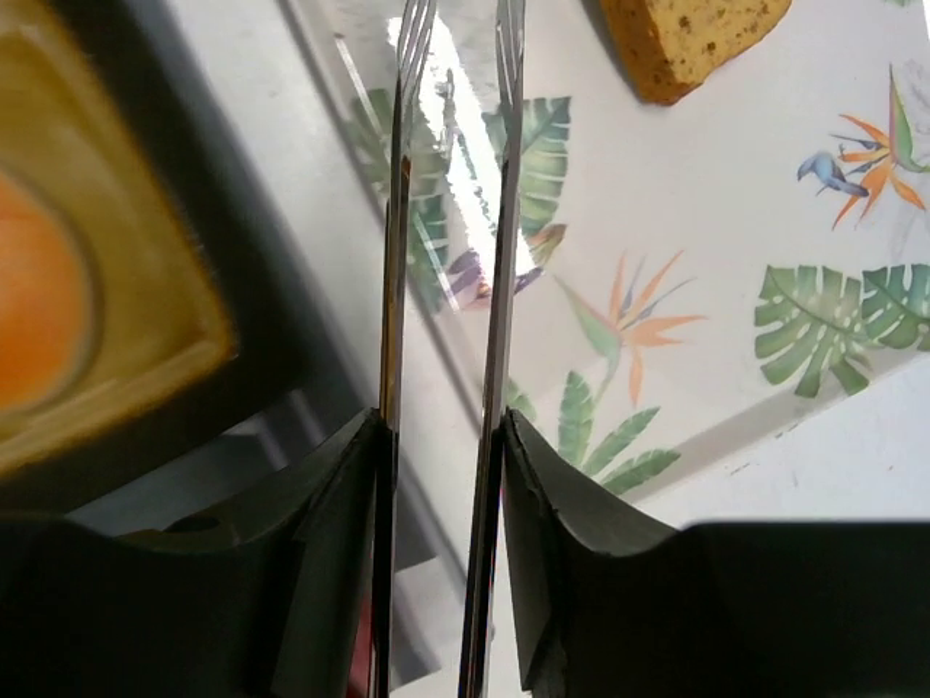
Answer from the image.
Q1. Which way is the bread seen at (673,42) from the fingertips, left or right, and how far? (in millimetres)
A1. About 87 millimetres right, I think.

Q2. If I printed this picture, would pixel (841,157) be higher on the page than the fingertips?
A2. Yes.

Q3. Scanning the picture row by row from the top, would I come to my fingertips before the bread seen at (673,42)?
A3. No.

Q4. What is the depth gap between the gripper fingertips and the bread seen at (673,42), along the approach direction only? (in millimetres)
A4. About 156 millimetres along the axis.

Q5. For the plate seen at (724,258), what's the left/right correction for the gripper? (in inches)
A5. That's 5.3 inches right.

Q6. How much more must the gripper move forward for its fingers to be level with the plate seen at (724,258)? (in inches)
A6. About 5.3 inches, forward only.

